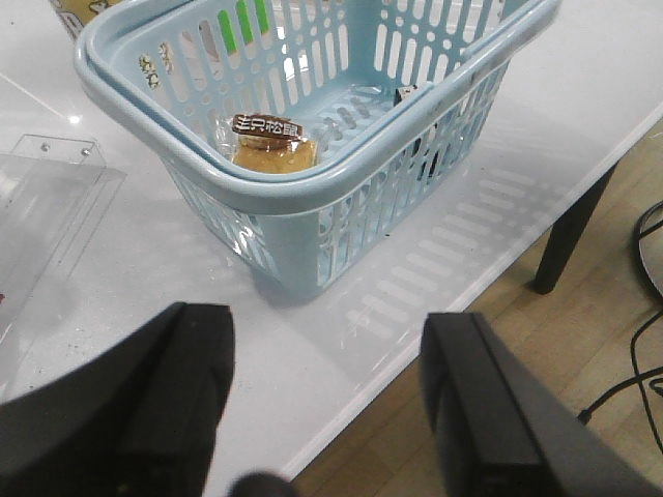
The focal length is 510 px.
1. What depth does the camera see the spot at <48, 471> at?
6.3 cm
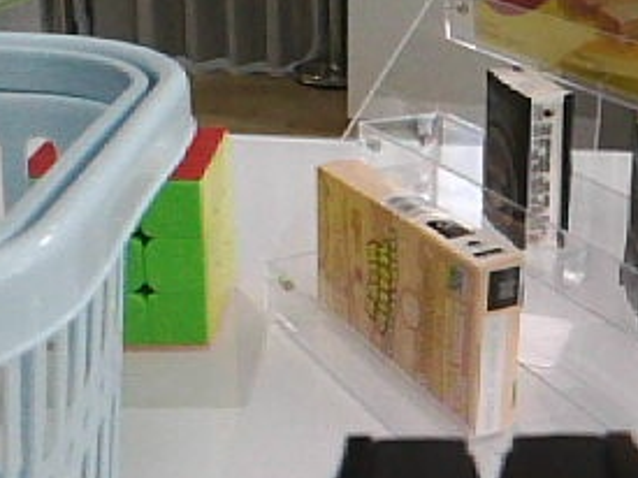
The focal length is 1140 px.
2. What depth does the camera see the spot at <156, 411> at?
53.7 cm
